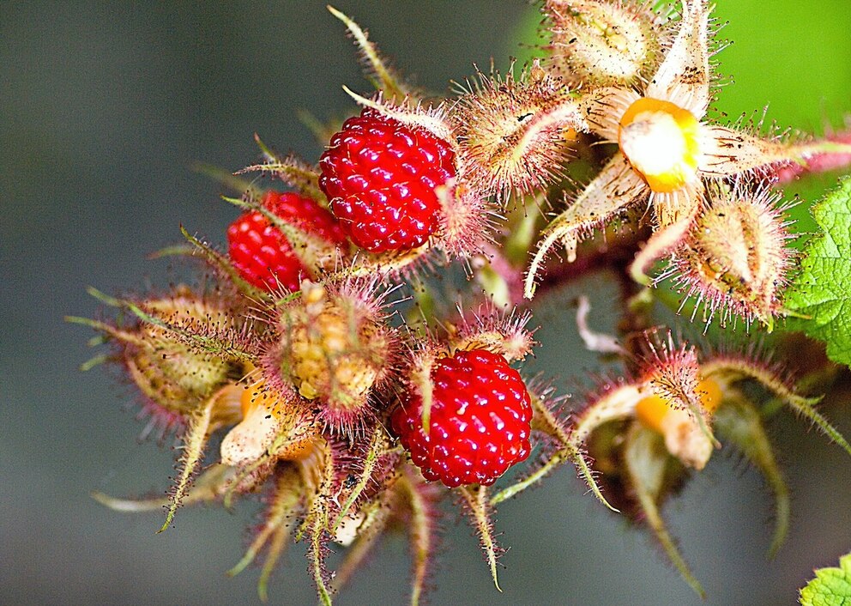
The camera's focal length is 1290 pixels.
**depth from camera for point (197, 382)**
11.7 cm

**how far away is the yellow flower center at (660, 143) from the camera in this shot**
11.1 cm

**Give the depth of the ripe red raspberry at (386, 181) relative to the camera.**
10.8 cm

